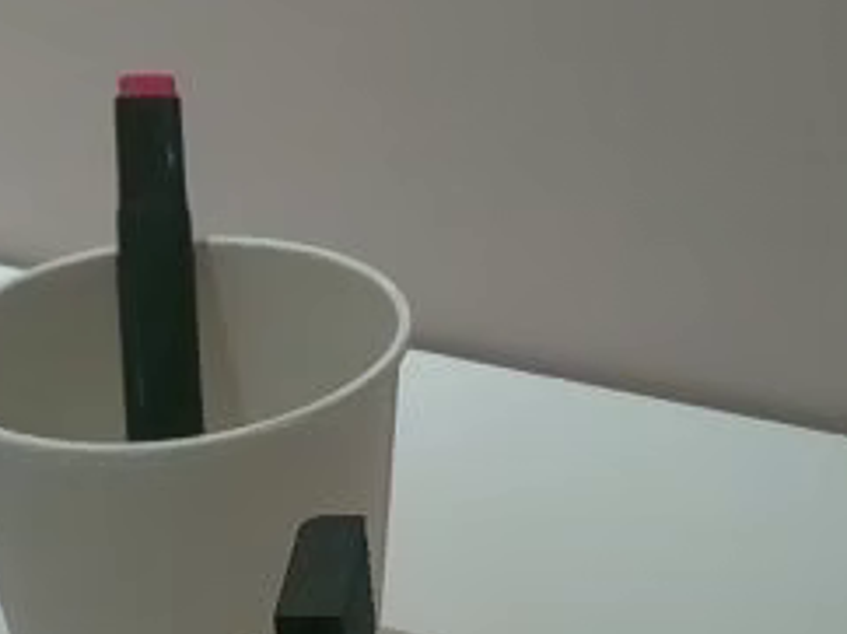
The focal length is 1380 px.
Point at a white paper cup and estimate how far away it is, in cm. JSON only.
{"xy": [138, 555], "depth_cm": 22.4}
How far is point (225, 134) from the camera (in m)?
0.50
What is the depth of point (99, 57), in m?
0.51
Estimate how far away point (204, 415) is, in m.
0.30
